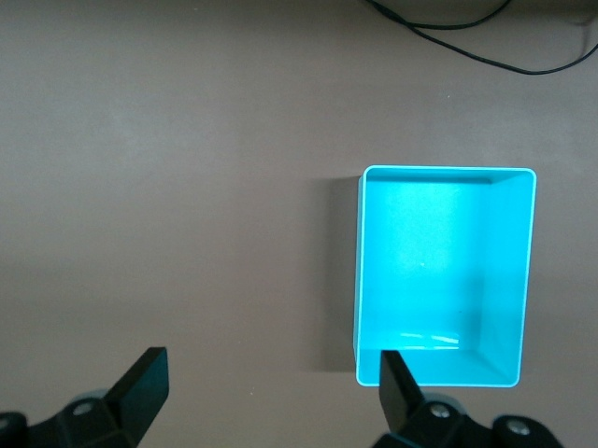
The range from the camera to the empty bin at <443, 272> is 62 centimetres.
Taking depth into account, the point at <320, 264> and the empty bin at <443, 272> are 21 centimetres apart.
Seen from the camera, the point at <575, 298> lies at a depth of 62 centimetres.
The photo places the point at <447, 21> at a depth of 58 centimetres.
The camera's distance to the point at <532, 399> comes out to 64 centimetres.
